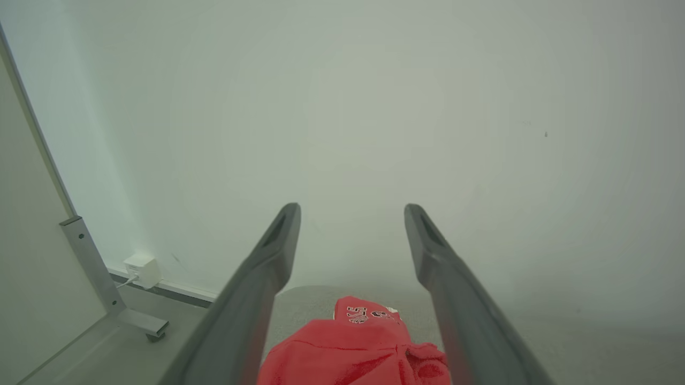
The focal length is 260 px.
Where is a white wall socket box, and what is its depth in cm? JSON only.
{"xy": [142, 270], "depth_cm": 78.5}
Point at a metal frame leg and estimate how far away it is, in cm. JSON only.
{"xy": [96, 272], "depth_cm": 66.7}
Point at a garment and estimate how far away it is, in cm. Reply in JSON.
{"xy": [353, 347], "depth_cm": 20.2}
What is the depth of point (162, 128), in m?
0.61
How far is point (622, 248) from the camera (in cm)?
41.9
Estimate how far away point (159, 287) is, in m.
0.83
